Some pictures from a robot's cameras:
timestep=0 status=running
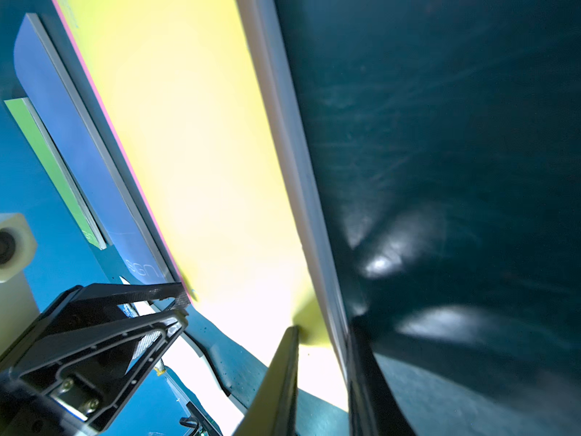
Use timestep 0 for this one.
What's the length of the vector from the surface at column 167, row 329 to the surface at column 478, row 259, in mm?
180 millimeters
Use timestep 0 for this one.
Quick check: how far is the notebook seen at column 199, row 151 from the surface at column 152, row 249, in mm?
161 millimeters
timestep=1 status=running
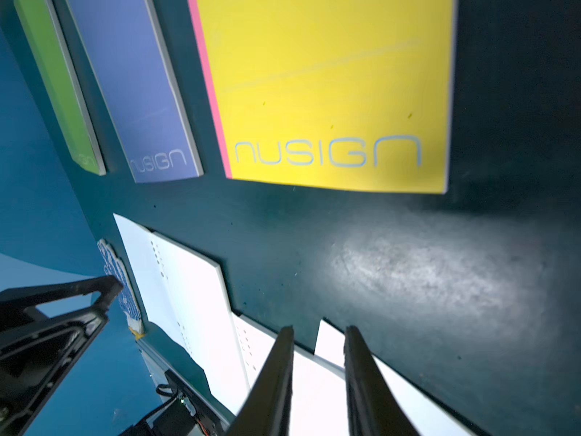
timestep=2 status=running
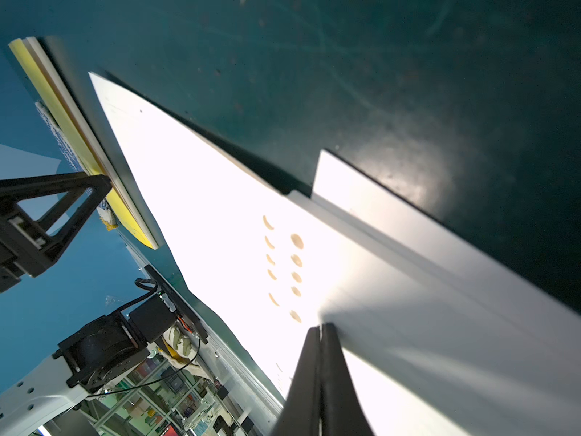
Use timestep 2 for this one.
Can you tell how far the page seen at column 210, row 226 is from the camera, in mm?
133 millimeters
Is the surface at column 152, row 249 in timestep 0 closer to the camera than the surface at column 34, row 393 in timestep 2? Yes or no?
yes
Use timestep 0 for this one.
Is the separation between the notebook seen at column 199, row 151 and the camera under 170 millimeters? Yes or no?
yes
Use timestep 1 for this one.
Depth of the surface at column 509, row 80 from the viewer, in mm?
75 millimeters
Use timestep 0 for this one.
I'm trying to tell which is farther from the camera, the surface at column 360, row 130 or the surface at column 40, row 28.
the surface at column 40, row 28
